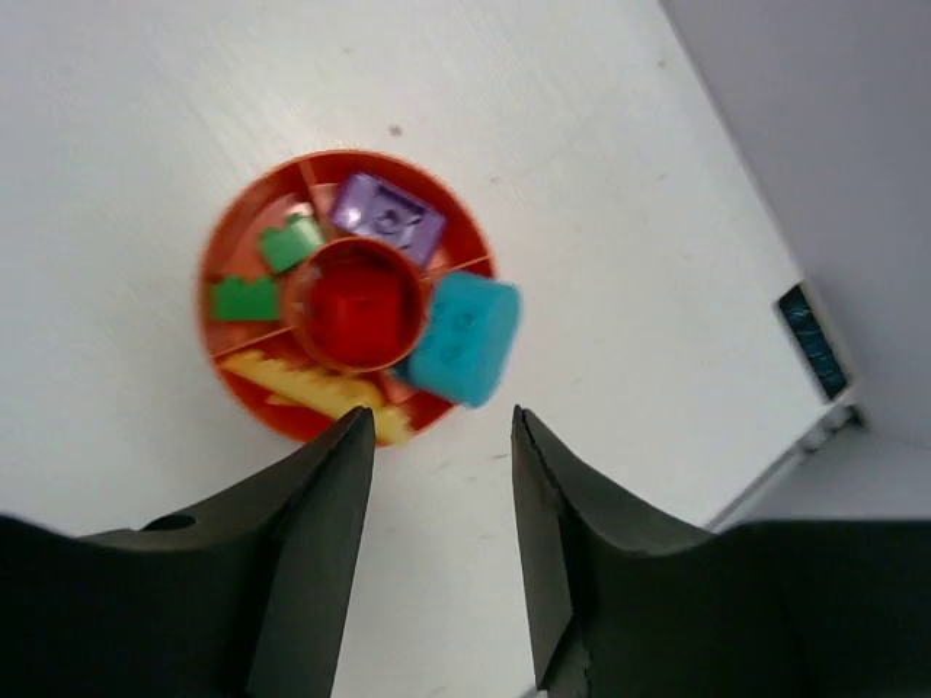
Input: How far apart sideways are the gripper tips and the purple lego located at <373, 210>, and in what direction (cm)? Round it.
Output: 4 cm left
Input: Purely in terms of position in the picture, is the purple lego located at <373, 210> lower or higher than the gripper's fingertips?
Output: higher
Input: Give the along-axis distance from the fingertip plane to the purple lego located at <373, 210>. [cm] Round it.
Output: 17 cm
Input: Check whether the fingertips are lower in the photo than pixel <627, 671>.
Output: no
